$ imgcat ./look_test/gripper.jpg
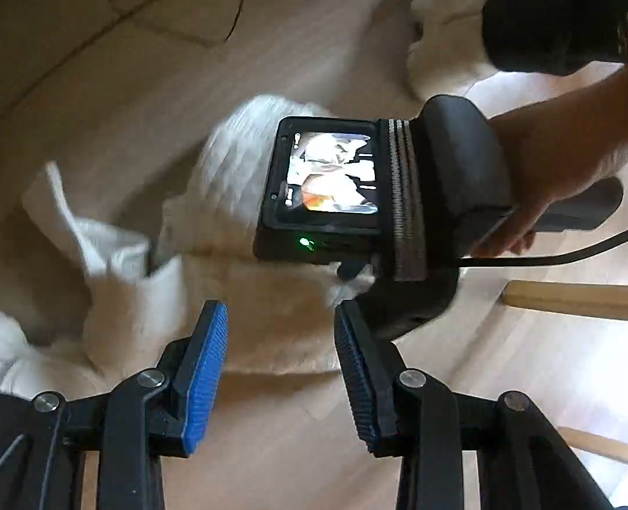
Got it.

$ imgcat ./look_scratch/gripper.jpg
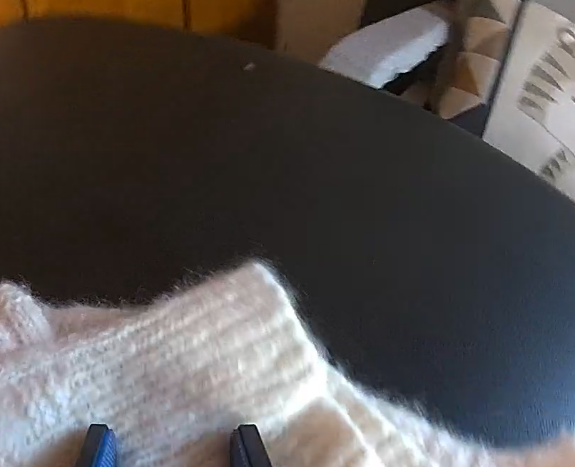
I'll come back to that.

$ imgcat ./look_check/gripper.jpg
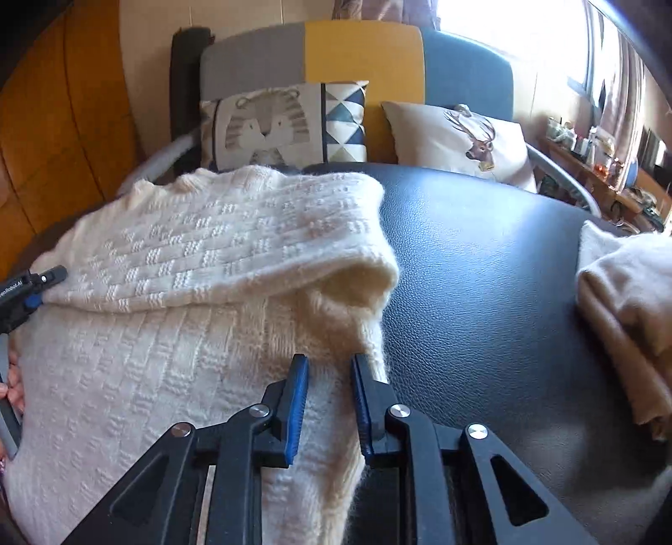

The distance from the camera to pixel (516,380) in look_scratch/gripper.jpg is 0.157 m.
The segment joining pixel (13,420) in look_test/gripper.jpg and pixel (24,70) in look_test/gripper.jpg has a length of 0.489 m.
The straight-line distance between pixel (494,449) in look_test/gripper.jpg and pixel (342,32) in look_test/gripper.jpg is 0.510 m.
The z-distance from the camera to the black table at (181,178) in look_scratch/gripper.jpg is 0.213 m.
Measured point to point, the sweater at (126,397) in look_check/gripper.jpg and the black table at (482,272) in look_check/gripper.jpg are 0.284 m apart.
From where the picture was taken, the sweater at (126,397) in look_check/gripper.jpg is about 0.110 m away.
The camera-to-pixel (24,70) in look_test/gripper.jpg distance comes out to 0.305 m.
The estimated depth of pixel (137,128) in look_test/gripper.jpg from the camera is 0.362 m.
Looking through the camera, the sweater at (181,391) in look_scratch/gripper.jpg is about 0.115 m away.
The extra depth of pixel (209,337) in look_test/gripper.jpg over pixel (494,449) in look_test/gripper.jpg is 0.036 m.
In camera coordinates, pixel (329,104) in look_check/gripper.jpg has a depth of 0.562 m.
